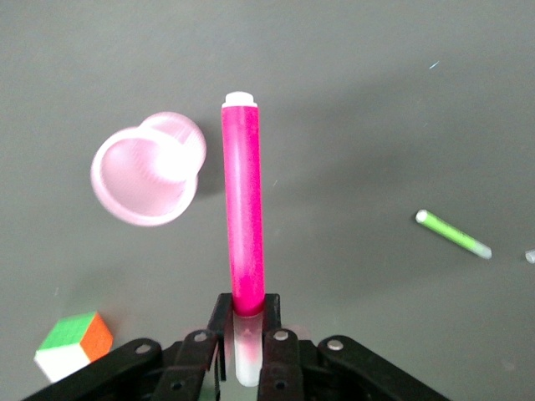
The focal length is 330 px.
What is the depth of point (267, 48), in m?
0.339
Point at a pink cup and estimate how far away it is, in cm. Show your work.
Pixel: (149, 172)
Opposite edges: (98, 199), (206, 145)
Span in pixels = √((206 − 98)² + (199 − 145)²) = 121 px
True span ≈ 13.1 cm
Depth = focal length × true span / span in pixels = 330 × 13.1 / 121 = 35.7 cm
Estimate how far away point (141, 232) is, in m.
0.424
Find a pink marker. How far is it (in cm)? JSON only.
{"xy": [243, 210], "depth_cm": 13.5}
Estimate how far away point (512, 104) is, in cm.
37.9
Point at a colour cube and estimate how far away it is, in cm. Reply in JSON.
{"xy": [73, 343], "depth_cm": 42.5}
